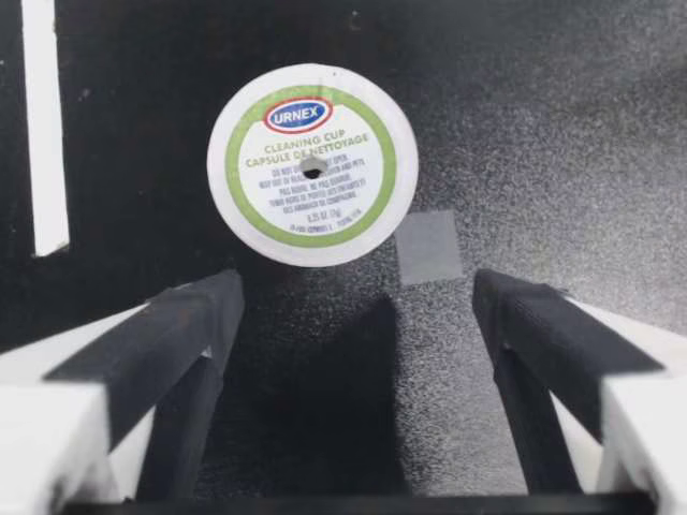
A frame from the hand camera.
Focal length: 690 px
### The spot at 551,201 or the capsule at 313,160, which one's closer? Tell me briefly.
The capsule at 313,160.

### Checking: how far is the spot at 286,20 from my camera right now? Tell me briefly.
I'd estimate 7.9 inches.

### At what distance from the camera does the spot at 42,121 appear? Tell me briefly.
That's 7.5 inches.

